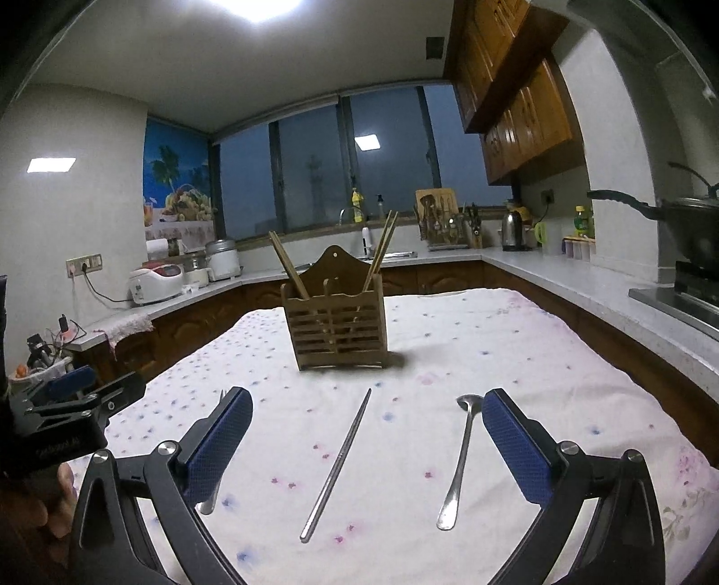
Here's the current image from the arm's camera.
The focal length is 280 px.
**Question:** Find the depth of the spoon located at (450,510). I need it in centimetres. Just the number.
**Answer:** 15.7

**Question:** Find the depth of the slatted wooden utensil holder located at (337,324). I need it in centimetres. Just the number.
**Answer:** 40.6

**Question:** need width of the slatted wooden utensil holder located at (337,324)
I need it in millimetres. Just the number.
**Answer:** 149

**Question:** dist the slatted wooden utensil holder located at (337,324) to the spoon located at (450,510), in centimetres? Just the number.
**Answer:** 29.7

